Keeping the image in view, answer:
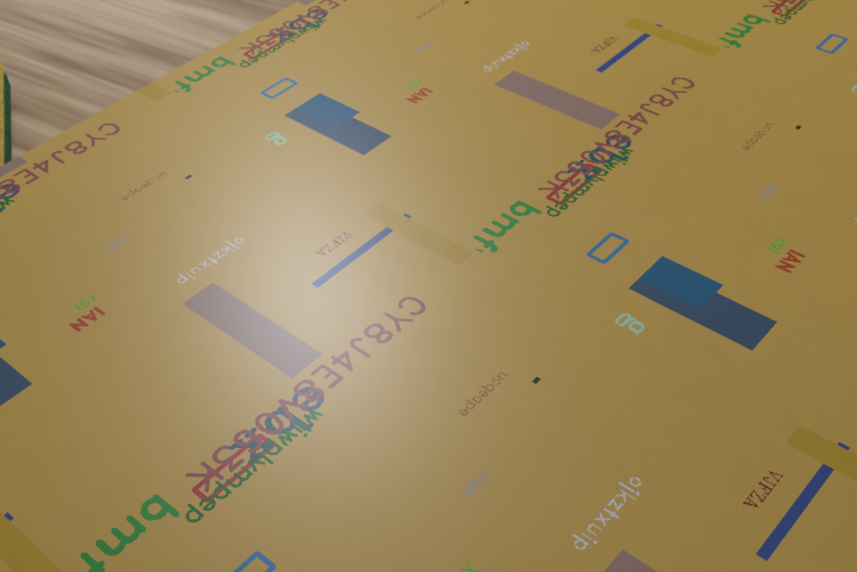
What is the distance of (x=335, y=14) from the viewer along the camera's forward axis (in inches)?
10.36

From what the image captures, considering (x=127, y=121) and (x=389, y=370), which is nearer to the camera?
(x=389, y=370)

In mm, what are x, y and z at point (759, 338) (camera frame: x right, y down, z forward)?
(55, 9, 177)

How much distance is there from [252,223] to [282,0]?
0.648 ft

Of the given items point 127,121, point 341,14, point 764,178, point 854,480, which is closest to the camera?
point 854,480

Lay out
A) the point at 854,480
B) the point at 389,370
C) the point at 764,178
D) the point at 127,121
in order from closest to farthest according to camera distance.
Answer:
the point at 854,480
the point at 389,370
the point at 764,178
the point at 127,121

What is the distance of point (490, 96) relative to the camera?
0.766 feet

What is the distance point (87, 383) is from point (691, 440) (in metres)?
0.098

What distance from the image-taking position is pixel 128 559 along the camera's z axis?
0.501 feet

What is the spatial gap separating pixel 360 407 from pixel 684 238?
0.226 ft

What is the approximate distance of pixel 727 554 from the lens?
0.148 meters

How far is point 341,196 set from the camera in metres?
0.211

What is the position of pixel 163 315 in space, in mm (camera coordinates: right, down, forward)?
(-46, 5, 189)

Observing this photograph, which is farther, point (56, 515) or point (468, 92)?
point (468, 92)

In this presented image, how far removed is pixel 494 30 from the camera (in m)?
0.254

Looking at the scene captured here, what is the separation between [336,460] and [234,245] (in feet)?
0.183

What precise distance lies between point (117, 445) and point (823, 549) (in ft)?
0.346

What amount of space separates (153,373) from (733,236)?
0.106 meters

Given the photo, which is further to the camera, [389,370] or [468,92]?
[468,92]

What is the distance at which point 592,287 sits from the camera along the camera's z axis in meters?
0.188

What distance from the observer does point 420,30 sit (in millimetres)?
255

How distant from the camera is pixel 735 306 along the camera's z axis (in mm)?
183

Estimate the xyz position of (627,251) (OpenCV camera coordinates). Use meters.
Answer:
(0.036, -0.006, 0.195)
